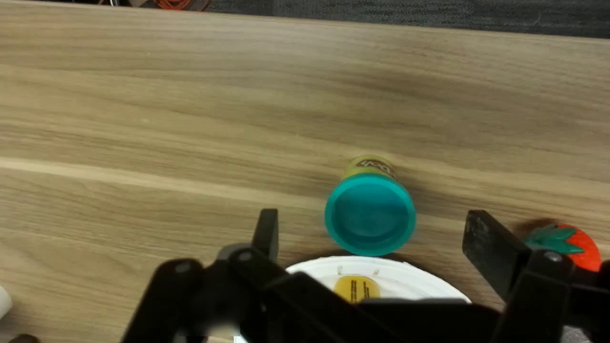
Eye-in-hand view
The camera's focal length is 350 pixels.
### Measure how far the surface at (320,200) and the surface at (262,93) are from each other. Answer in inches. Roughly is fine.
3 inches

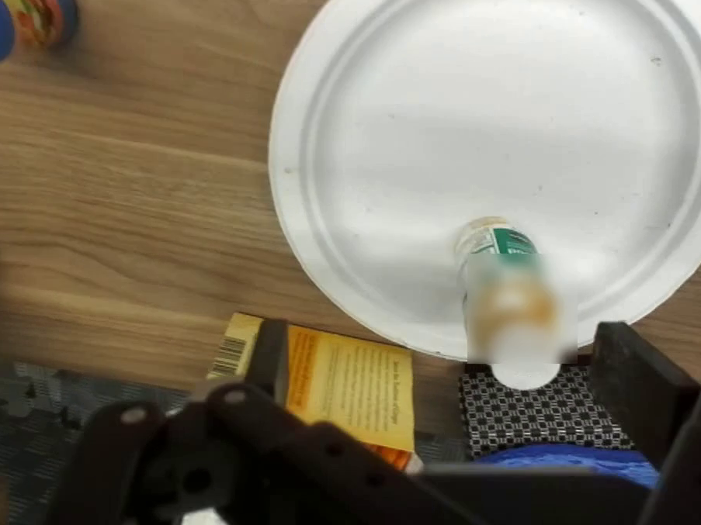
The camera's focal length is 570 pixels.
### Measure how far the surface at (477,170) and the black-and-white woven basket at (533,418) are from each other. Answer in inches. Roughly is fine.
5 inches

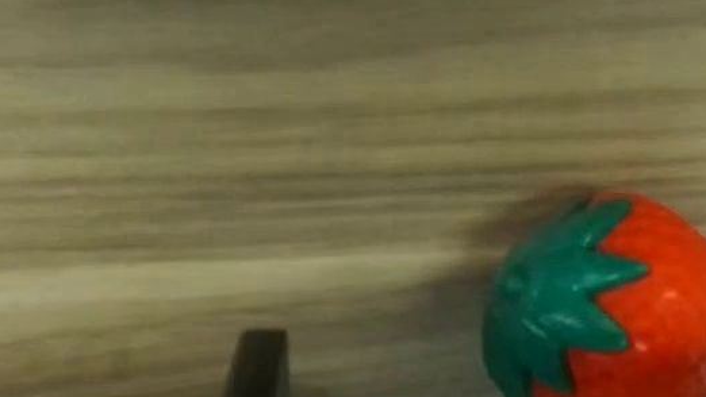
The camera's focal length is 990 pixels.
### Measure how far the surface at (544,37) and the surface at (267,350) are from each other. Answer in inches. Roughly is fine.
3 inches

